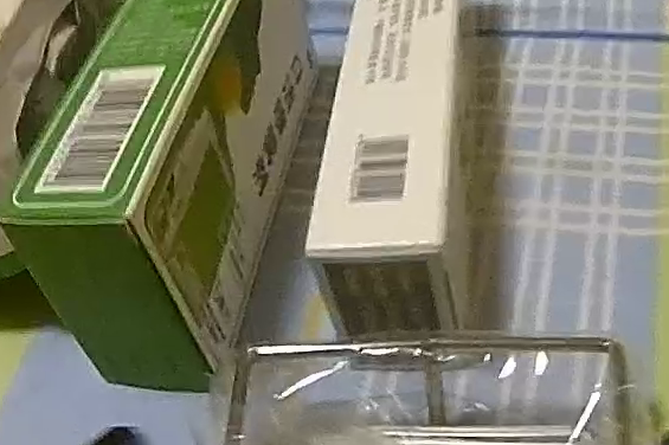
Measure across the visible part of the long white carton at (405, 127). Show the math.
Physical span ≈ 2.8 cm
Endpoints: (327, 129), (462, 126)
Span in the image = sqrt((462 - 327)^2 + (129 - 126)^2) = 135 px
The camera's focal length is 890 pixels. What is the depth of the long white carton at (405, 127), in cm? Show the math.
Depth = focal length * physical span / span in the image = 890 * 2.8 / 135 = 18.5 cm
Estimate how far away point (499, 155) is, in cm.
22.3
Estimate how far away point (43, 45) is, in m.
0.187
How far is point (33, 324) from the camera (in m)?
0.207
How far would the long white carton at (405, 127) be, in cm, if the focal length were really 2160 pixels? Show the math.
Depth = focal length * physical span / span in the image = 2160 * 2.8 / 135 = 44.8 cm
